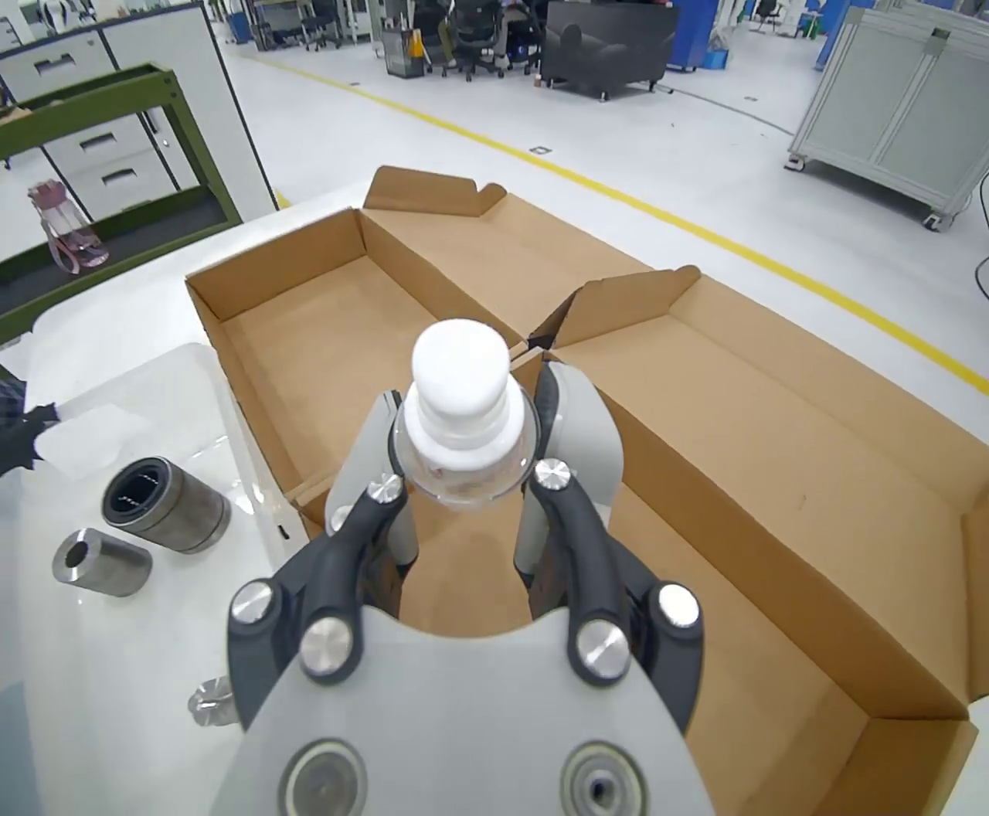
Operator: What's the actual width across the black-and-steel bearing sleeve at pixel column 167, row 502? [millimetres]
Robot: 55 millimetres
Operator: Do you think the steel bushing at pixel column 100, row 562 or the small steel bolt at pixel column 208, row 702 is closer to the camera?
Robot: The small steel bolt
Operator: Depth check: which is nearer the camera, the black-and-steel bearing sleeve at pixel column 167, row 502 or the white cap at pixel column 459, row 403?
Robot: The white cap
